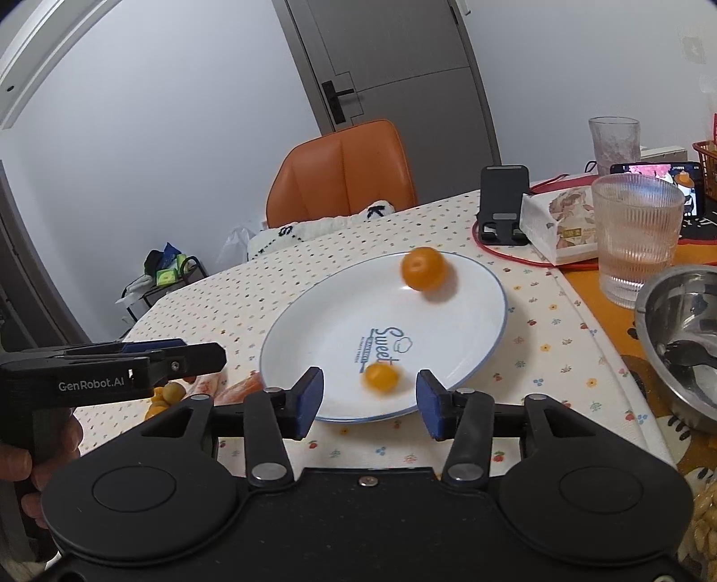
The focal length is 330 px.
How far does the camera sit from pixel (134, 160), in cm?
It's 153.6cm away.

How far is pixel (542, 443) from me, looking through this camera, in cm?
The camera is 6.2cm from pixel (542, 443).

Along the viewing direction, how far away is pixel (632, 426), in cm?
That's 14.2cm.

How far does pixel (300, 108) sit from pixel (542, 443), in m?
I get 1.780m.

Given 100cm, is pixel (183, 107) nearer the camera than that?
No.

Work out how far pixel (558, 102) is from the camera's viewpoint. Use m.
0.848m from the camera.

